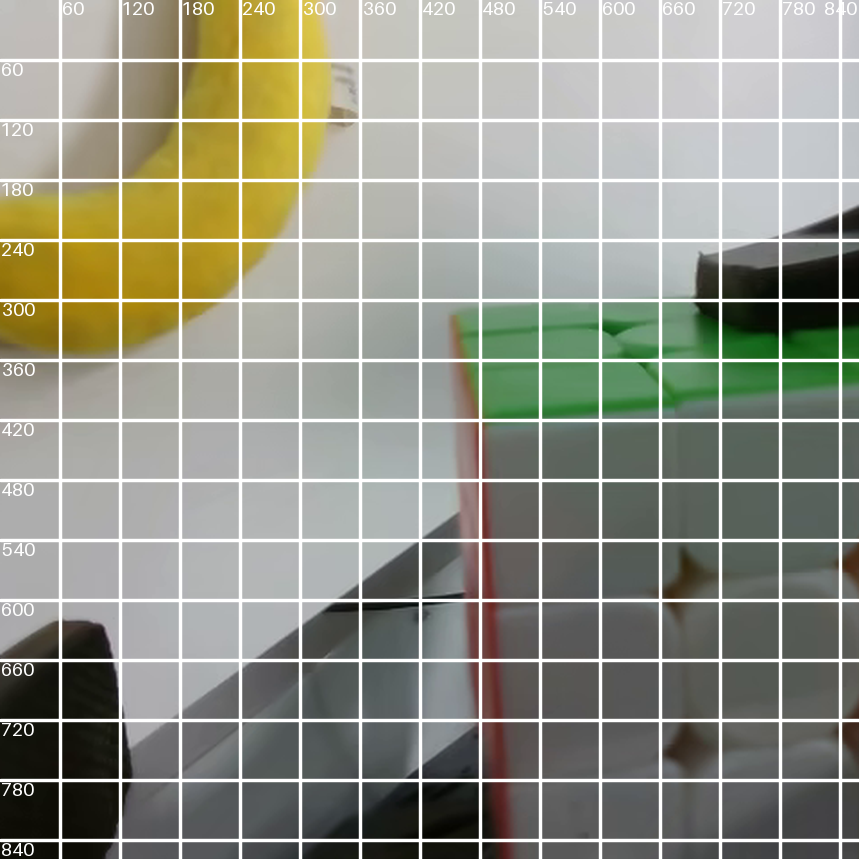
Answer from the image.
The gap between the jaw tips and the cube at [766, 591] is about 1.0 inches.
